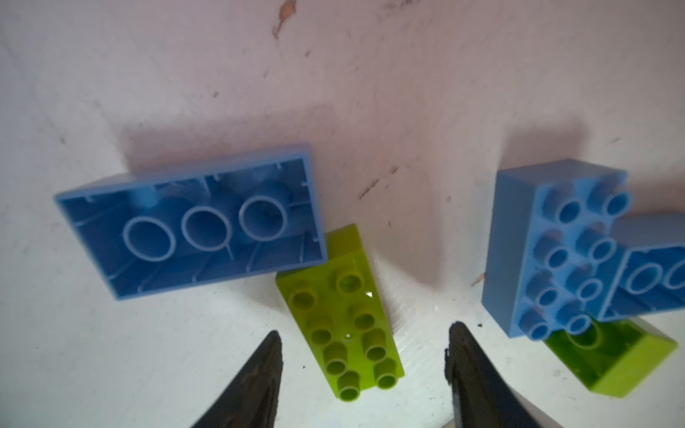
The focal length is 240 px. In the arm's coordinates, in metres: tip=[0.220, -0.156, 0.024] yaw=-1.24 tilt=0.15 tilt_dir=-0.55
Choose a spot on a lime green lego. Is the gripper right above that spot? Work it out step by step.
Lime green lego: pixel (344, 318)
Where the gripper would land: (343, 348)
Gap right in the image ~ 0.000 m
Gap up in the image ~ 0.016 m
Image right, in the arm's axes = (cos(yaw), sin(yaw)) = (cos(-1.24), sin(-1.24)) = (0.325, -0.946)
Image up, in the arm's axes = (-sin(yaw), cos(yaw)) = (0.946, 0.325)
Move = gap right * image right + gap up * image up = 0.000 * (0.325, -0.946) + 0.016 * (0.946, 0.325) = (0.015, 0.005) m
New position = tip + move = (0.220, -0.156) + (0.015, 0.005) = (0.235, -0.151) m
Distance to move = sqrt(0.015**2 + 0.005**2) = 0.016 m
Lined up (within 0.02 m)? 0.016 < 0.02, so yes
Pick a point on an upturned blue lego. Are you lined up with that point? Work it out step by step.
Upturned blue lego: pixel (193, 222)
Where the gripper would land: (343, 348)
Gap right in the image ~ -0.043 m
Gap up in the image ~ 0.055 m
Image right, in the arm's axes = (cos(yaw), sin(yaw)) = (cos(-1.24), sin(-1.24)) = (0.325, -0.946)
Image up, in the arm's axes = (-sin(yaw), cos(yaw)) = (0.946, 0.325)
Move = gap right * image right + gap up * image up = -0.043 * (0.325, -0.946) + 0.055 * (0.946, 0.325) = (0.038, 0.059) m
New position = tip + move = (0.220, -0.156) + (0.038, 0.059) = (0.258, -0.097) m
Distance to move = sqrt(0.038**2 + 0.059**2) = 0.070 m
Lined up (within 0.02 m)? 0.070 >= 0.02, so no
